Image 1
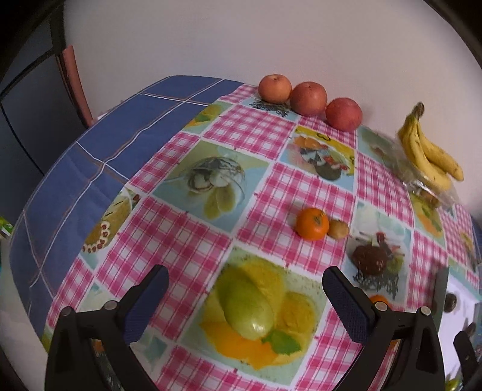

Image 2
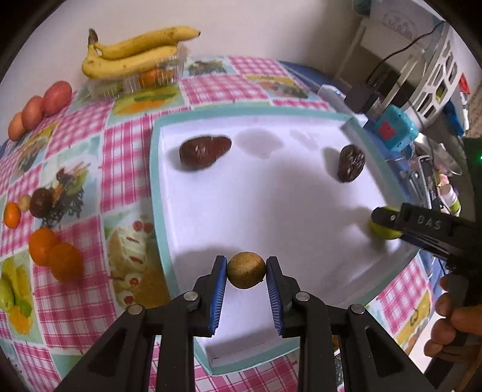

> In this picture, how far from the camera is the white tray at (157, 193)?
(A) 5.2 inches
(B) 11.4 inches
A
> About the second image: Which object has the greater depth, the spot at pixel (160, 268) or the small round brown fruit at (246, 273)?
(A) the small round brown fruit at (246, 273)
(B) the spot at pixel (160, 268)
B
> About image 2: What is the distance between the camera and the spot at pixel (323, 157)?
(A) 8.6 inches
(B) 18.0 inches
A
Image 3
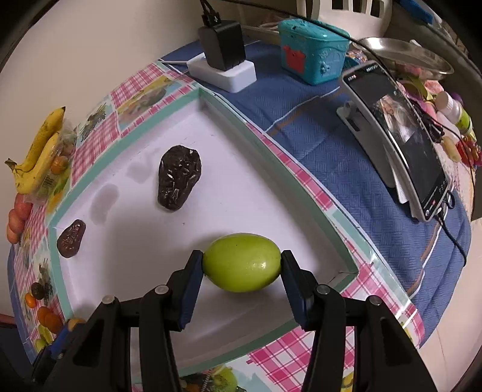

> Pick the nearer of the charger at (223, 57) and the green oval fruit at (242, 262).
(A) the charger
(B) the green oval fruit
B
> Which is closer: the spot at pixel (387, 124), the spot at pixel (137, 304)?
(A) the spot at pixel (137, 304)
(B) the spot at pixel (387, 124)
A
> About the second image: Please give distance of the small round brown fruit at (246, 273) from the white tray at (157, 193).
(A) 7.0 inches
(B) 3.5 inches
B
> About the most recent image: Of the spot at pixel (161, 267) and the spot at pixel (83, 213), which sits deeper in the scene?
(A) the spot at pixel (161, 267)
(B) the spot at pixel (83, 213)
B
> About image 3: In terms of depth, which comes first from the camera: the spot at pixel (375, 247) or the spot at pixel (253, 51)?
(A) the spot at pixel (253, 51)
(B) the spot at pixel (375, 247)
B
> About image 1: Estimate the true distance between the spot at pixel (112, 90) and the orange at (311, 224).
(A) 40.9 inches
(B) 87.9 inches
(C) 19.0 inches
A
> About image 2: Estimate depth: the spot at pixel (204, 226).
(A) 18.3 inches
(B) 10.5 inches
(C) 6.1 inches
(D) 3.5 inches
C
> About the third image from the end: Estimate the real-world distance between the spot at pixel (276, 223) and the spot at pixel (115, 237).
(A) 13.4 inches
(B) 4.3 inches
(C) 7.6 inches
C
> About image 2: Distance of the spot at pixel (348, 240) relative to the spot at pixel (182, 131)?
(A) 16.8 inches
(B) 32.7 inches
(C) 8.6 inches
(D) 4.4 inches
C
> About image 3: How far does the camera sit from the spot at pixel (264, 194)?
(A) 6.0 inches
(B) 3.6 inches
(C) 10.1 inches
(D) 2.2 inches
A
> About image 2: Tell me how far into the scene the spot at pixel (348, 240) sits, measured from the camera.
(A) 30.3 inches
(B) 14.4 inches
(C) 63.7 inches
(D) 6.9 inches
D
